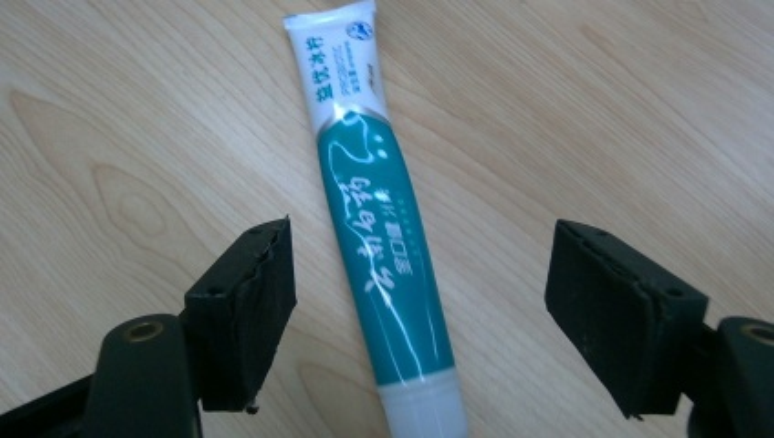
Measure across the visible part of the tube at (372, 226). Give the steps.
Real size ≈ 3.3 cm
Opposite edges: (336, 235), (418, 217)
Size in pixels = √((418 - 336)² + (235 - 217)²) = 84 px
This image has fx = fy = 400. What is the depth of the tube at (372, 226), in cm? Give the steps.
Depth = focal length · real size / size in pixels = 400 · 3.3 / 84 = 15.7 cm
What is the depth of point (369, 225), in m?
0.154
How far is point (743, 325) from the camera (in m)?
0.063
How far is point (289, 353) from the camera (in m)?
0.158
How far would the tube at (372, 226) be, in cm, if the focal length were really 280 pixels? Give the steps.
Depth = focal length · real size / size in pixels = 280 · 3.3 / 84 = 11.0 cm
